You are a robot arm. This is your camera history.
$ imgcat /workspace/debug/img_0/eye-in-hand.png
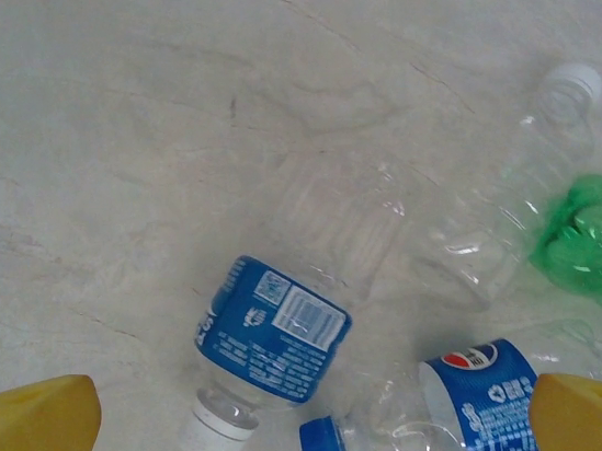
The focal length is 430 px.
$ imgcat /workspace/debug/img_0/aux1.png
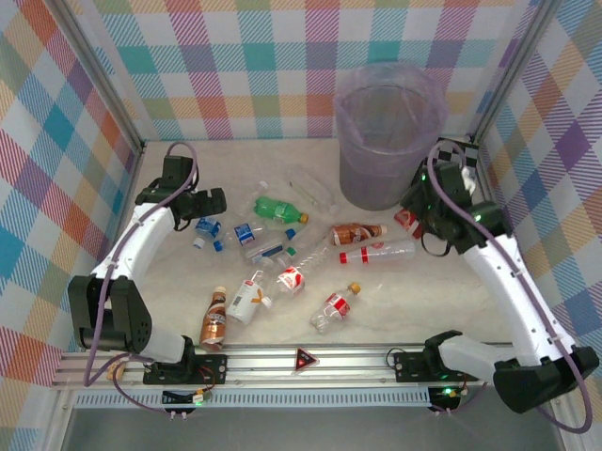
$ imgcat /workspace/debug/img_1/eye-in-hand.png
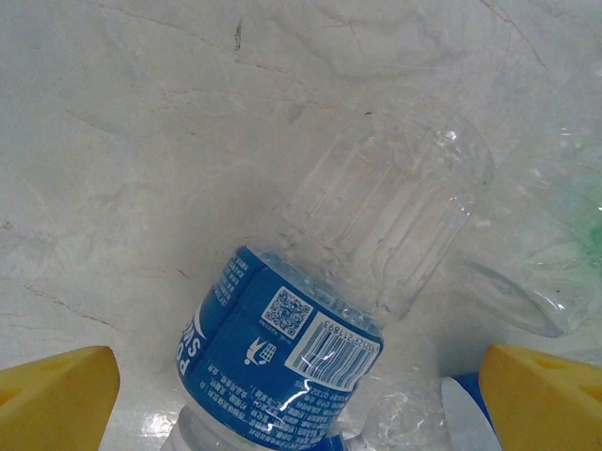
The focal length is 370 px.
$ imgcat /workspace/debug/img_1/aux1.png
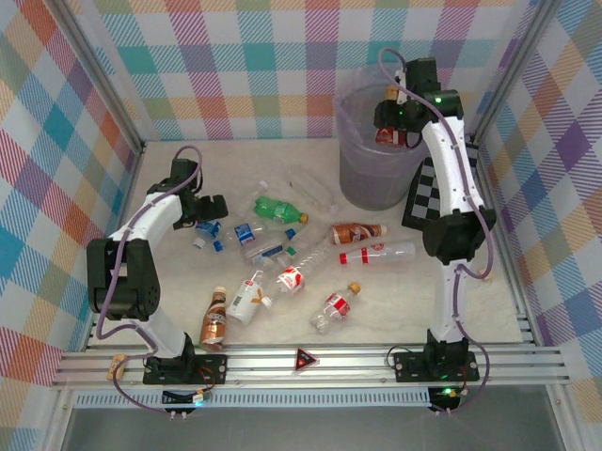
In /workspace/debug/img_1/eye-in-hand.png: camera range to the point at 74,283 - 16.1 centimeters
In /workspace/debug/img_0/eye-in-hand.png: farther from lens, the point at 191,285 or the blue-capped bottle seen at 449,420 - The point at 191,285
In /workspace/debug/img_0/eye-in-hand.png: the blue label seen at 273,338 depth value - 17.5 centimeters
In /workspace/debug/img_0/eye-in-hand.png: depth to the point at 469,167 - 25.9 centimeters
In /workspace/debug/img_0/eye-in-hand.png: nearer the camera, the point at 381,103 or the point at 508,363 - The point at 508,363
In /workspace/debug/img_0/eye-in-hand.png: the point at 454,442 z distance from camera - 18.2 centimeters
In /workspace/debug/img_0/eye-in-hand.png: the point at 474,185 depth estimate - 25.7 centimeters
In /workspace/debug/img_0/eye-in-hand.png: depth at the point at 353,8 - 27.0 centimeters
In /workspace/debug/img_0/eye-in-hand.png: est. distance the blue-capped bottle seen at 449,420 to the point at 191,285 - 14.6 centimeters
